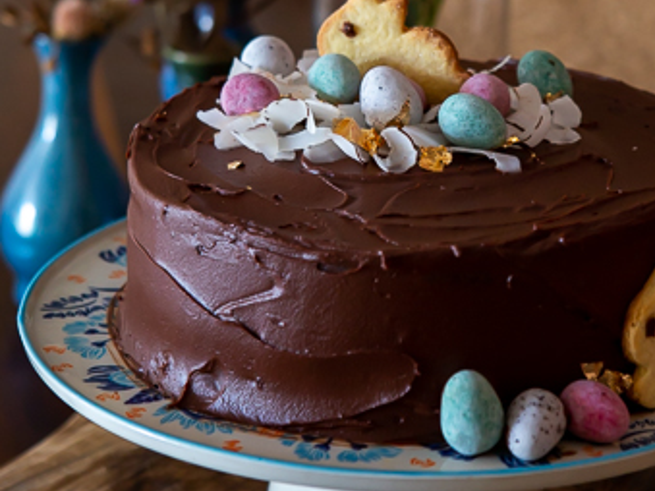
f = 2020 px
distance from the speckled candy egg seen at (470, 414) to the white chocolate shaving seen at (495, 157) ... 0.100m
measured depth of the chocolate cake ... 0.672m
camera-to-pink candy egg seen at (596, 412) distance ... 0.679m
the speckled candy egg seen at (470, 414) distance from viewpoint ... 0.665m
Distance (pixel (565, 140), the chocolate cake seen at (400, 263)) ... 0.107m
